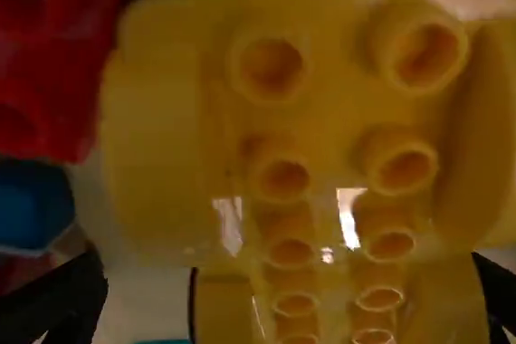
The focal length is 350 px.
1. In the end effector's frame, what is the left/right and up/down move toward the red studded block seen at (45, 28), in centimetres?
3 left / 7 up
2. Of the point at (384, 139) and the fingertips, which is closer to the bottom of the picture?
the fingertips
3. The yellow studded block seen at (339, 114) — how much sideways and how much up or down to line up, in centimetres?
1 right / 5 up
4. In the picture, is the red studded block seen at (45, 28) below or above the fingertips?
above
